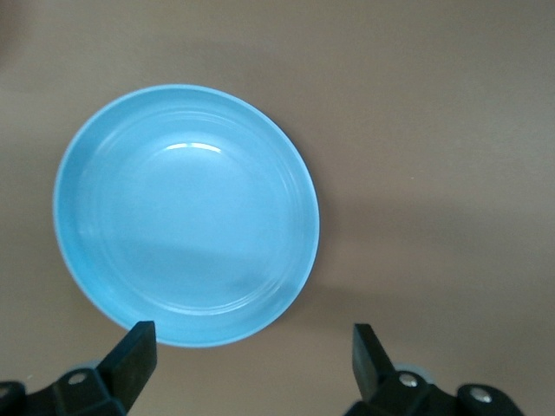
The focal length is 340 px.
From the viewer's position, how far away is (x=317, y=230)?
248mm

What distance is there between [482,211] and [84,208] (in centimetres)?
30.9

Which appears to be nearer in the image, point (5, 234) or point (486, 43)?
point (486, 43)

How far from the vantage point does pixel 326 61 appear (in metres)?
0.243

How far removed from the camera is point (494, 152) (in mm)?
247

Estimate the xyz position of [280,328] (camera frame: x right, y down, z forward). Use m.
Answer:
(0.001, 0.100, 0.282)

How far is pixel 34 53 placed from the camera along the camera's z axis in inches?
9.99

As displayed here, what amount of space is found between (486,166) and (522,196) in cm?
3.7

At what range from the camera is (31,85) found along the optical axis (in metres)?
0.258

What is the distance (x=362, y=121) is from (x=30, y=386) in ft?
1.232

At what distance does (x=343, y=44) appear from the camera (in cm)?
24.0

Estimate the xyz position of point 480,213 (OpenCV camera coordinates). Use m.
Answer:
(0.154, 0.003, 0.256)

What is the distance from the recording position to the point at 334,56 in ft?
0.794

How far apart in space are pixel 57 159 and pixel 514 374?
415 mm

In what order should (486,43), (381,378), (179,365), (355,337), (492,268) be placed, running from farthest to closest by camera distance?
(179,365) > (492,268) > (486,43) > (355,337) > (381,378)

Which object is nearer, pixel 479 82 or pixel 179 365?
pixel 479 82

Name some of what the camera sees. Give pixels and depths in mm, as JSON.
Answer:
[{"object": "blue plate", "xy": [186, 214], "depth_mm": 264}]

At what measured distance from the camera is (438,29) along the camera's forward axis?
0.235m
